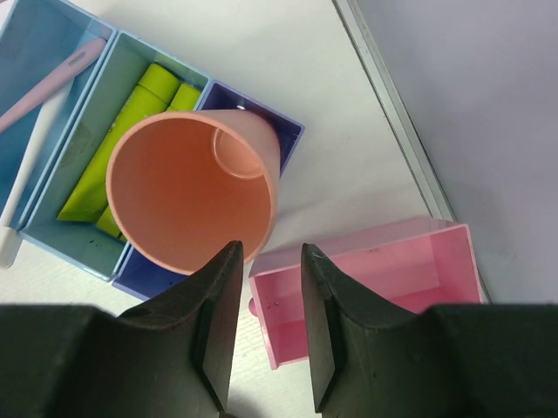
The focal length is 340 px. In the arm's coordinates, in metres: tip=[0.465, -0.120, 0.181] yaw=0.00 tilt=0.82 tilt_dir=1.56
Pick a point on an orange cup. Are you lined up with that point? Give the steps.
Orange cup: pixel (193, 176)
Going straight down, the gripper lands at: (270, 243)
Gap right in the picture ≈ -0.057 m
Gap up in the picture ≈ 0.037 m
Picture right, in the arm's axes = (cos(yaw), sin(yaw)) = (cos(0.00), sin(0.00)) = (1.000, 0.000)
Picture up, in the arm's axes = (-sin(yaw), cos(yaw)) = (0.000, 1.000)
Move = gap right × picture right + gap up × picture up = -0.057 × (1.000, 0.000) + 0.037 × (0.000, 1.000) = (-0.057, 0.037) m
New position = tip + move = (0.465, -0.120) + (-0.057, 0.037) = (0.408, -0.083) m
Length of the move = √((-0.057)² + 0.037²) = 0.068 m
Lined up (within 0.02 m)? 0.068 ≥ 0.02, so no
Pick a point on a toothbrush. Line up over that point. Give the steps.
Toothbrush: pixel (82, 58)
Going straight down, the gripper lands at: (270, 243)
Gap right in the picture ≈ -0.158 m
Gap up in the picture ≈ 0.137 m
Picture right, in the arm's axes = (cos(yaw), sin(yaw)) = (cos(0.00), sin(0.00)) = (1.000, 0.000)
Picture up, in the arm's axes = (-sin(yaw), cos(yaw)) = (0.000, 1.000)
Move = gap right × picture right + gap up × picture up = -0.158 × (1.000, 0.000) + 0.137 × (0.000, 1.000) = (-0.158, 0.137) m
New position = tip + move = (0.465, -0.120) + (-0.158, 0.137) = (0.307, 0.017) m
Length of the move = √((-0.158)² + 0.137²) = 0.209 m
Lined up before the move (within 0.02 m)? 0.209 ≥ 0.02, so no
